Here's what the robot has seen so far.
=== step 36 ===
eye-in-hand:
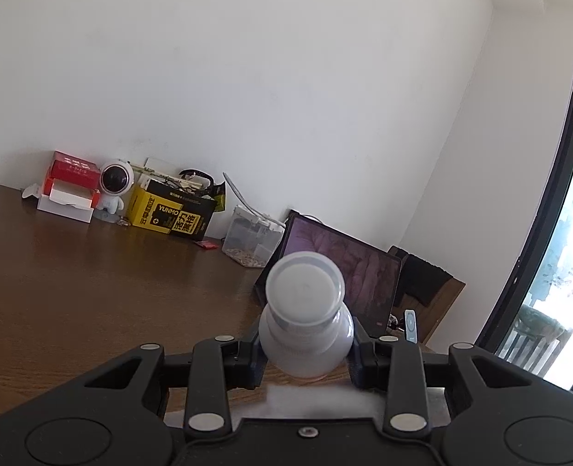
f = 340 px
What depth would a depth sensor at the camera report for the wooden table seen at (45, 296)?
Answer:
The wooden table seen at (45, 296) has a depth from the camera of 321mm.
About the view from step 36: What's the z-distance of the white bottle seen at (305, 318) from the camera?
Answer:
The white bottle seen at (305, 318) sits 93mm from the camera.
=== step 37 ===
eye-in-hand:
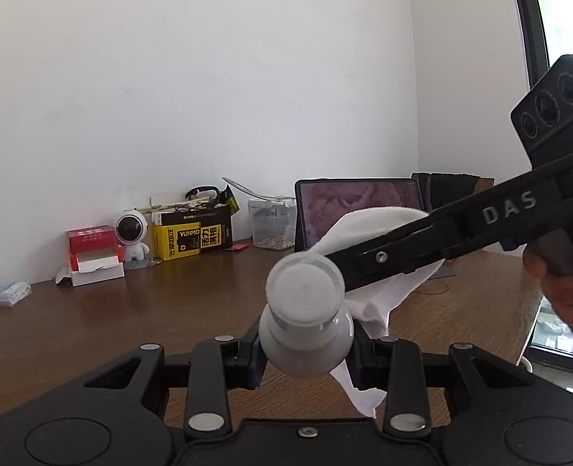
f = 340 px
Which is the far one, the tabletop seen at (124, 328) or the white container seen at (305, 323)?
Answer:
Given the tabletop seen at (124, 328) and the white container seen at (305, 323), the farther one from the lens is the tabletop.
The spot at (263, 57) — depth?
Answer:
From the lens, the spot at (263, 57) is about 929mm away.
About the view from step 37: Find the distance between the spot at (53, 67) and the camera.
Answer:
The range from the camera to the spot at (53, 67) is 571mm.
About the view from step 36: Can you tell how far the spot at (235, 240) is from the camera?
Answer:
The picture puts the spot at (235, 240) at a depth of 848mm.
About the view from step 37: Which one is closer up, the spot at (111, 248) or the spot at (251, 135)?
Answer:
Of the spot at (111, 248) and the spot at (251, 135), nearest the camera position is the spot at (111, 248).
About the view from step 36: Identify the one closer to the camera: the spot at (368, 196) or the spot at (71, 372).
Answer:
Of the spot at (368, 196) and the spot at (71, 372), the camera is closer to the spot at (71, 372).
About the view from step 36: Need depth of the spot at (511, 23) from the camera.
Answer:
The depth of the spot at (511, 23) is 1336mm.
